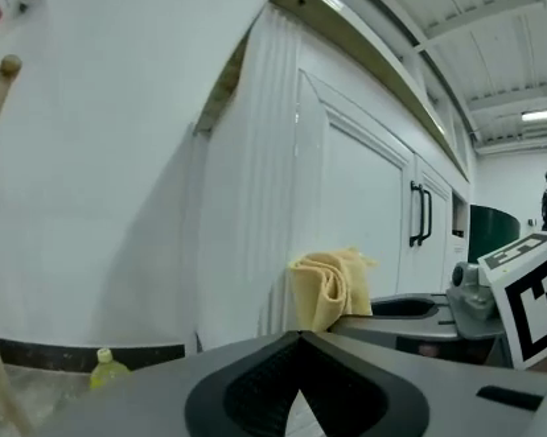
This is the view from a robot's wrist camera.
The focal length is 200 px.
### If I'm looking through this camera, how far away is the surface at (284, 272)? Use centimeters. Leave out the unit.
17.7

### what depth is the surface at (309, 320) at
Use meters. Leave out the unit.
0.147

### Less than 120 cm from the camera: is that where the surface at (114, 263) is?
Yes.

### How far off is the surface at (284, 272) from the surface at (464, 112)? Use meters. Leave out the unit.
4.360

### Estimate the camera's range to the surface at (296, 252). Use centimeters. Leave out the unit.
18.5

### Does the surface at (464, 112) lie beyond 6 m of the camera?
No.

